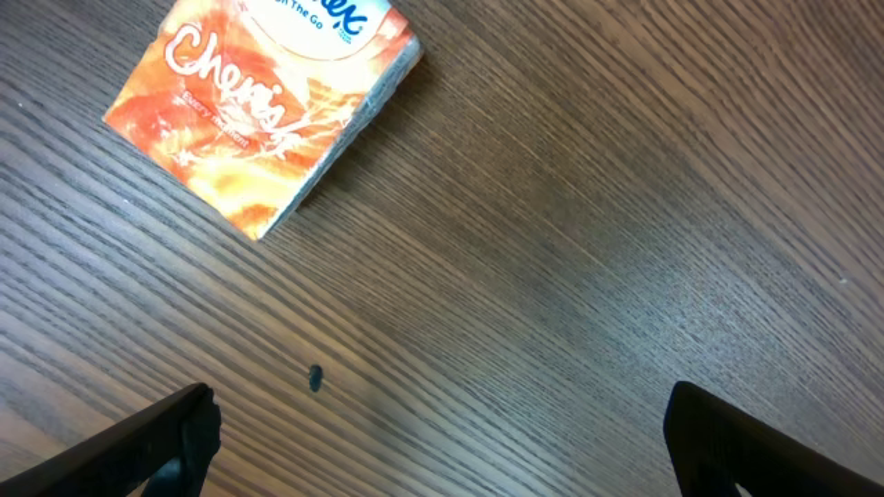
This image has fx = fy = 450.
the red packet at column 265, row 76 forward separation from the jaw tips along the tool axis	5 centimeters
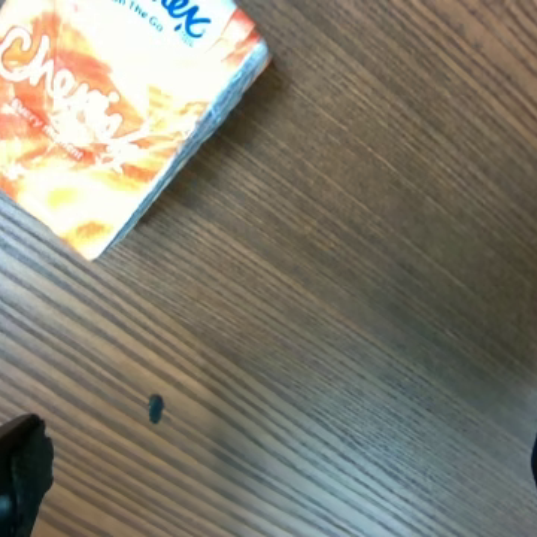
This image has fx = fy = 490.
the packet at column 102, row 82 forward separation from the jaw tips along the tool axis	5 centimeters
